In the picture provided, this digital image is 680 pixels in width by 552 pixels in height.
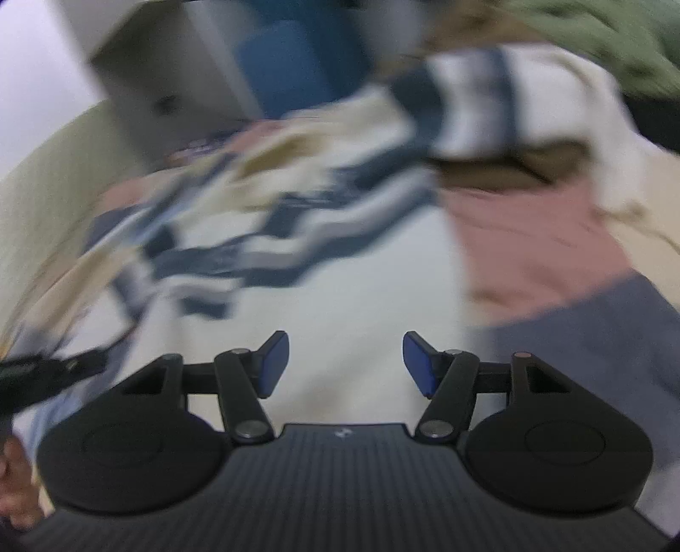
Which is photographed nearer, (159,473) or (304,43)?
(159,473)

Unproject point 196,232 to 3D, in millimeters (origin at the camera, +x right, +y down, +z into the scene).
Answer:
(-266, -56, 523)

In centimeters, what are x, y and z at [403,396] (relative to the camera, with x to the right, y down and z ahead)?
(3.8, 8.5, 18.8)

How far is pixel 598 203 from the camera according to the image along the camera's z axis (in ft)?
0.80

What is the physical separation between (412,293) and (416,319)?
24 millimetres

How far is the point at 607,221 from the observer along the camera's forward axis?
0.23 meters

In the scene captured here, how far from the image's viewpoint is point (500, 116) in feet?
0.91

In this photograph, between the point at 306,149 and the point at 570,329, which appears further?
the point at 306,149

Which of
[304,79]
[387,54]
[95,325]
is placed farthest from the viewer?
[387,54]

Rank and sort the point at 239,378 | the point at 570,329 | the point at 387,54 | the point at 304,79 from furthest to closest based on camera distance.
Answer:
the point at 387,54 → the point at 304,79 → the point at 570,329 → the point at 239,378

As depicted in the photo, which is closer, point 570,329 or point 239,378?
point 239,378

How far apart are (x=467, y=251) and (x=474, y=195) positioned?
10.0 centimetres

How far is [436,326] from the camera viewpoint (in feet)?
0.69

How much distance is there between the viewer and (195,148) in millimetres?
1484

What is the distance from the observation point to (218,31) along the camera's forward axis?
1.25 metres

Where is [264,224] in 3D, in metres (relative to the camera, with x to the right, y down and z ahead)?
(-0.100, -0.049, 0.384)

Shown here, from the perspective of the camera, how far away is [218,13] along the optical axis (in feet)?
4.10

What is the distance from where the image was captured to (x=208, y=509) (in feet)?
0.11

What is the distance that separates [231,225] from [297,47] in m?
1.22

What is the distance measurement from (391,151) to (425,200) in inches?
3.38

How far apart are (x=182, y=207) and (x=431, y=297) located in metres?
0.65

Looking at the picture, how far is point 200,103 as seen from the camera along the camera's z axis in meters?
1.44

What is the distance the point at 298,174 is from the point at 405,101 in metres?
0.19
